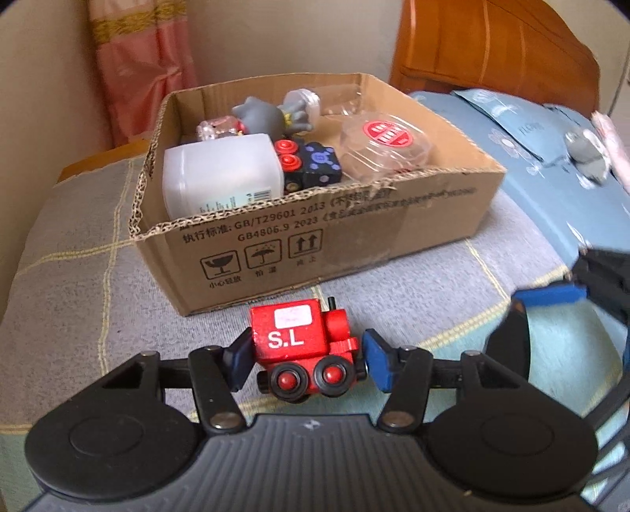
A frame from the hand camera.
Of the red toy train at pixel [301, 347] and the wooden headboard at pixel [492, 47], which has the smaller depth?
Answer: The red toy train
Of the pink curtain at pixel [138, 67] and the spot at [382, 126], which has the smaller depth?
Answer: The spot at [382, 126]
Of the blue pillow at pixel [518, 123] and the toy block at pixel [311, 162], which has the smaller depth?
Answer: The toy block
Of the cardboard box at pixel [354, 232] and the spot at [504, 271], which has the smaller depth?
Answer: The cardboard box at pixel [354, 232]
